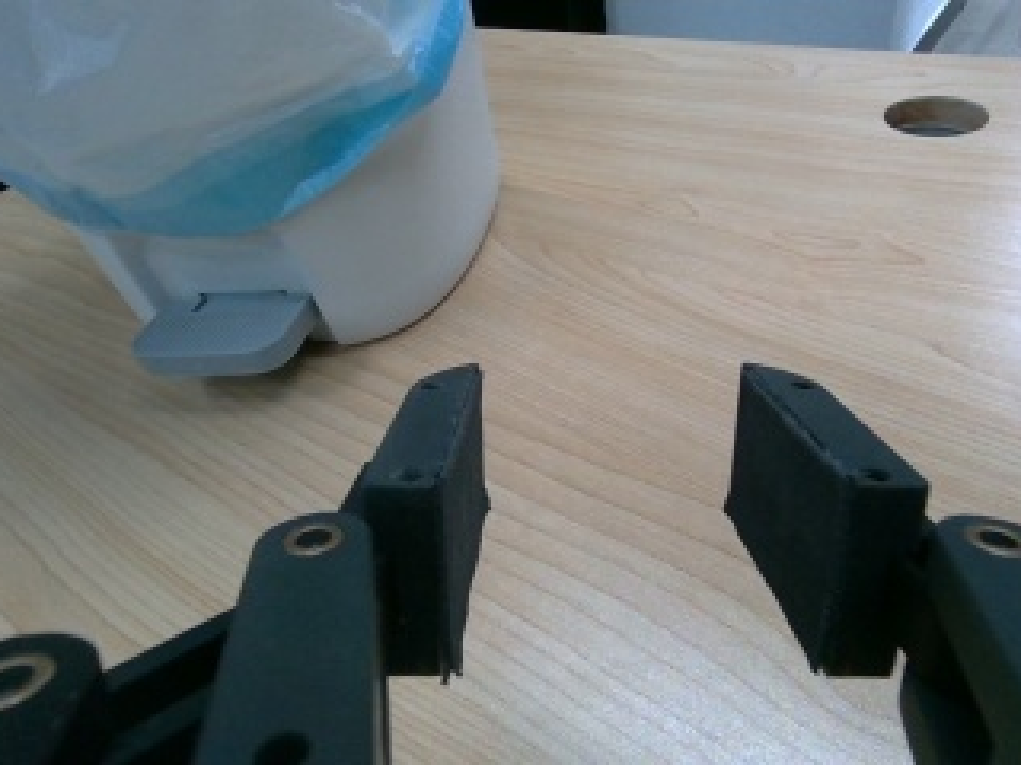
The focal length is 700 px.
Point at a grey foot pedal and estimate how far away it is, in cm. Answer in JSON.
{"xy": [221, 336], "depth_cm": 26.2}
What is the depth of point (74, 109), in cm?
19.2
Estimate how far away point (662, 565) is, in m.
0.198
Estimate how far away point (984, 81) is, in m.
0.380
